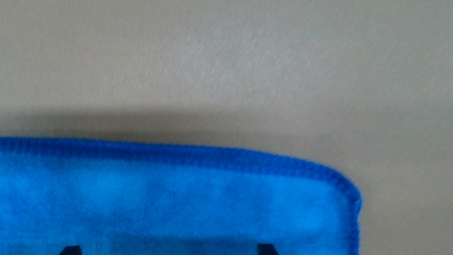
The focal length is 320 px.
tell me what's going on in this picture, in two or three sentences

a bright blue cloth with a darker stitched edge lies on a plain greyish-beige surface, with one rounded corner showing. two dark gripper tips poke in at the bottom edge, spaced apart. the picture is a bit blurry and nothing else is on the surface.

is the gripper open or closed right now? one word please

open

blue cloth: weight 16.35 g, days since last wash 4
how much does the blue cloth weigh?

16.35 g

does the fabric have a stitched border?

yes, there's a stitched border along its edge.

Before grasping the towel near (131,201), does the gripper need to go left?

Yes.

